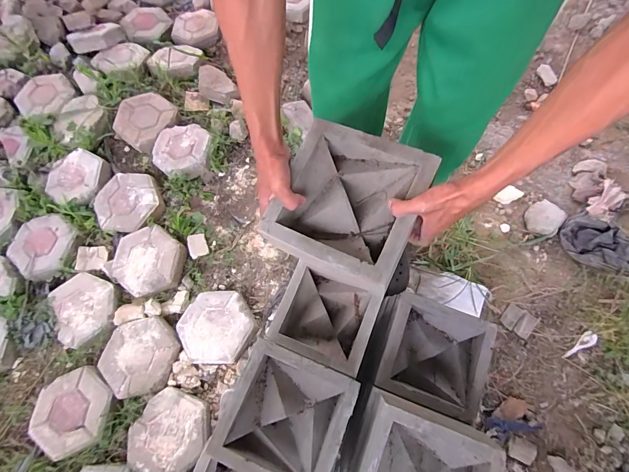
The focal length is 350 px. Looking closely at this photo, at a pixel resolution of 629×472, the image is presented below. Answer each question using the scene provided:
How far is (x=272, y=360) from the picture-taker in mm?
651

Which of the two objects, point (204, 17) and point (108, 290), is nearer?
point (108, 290)

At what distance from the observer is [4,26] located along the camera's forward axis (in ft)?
4.421

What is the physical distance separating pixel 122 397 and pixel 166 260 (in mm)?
369

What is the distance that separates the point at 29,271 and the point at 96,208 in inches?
9.90

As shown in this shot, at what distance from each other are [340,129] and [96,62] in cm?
122.8

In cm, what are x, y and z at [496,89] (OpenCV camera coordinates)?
(26.9, -21.7, 51.9)

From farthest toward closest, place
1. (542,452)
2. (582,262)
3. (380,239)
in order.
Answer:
(582,262), (542,452), (380,239)

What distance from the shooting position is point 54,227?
1067 millimetres

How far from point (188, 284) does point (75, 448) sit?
0.464 m

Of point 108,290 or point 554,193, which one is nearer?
point 108,290

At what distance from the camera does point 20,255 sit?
1.036 meters

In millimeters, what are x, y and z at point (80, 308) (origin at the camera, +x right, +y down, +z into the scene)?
(-652, 203, 979)

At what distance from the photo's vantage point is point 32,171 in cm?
114.9

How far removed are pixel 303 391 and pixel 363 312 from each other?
208 millimetres

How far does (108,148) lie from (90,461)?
917mm

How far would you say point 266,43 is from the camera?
1.328 ft

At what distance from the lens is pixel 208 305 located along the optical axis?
0.980 m

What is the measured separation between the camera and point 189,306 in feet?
3.214

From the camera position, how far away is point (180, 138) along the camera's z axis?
1.160 meters

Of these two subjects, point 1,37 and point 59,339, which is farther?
point 1,37

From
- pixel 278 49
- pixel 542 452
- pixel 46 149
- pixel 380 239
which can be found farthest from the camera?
pixel 46 149

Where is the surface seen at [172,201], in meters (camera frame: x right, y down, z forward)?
(-0.456, -0.110, 1.126)
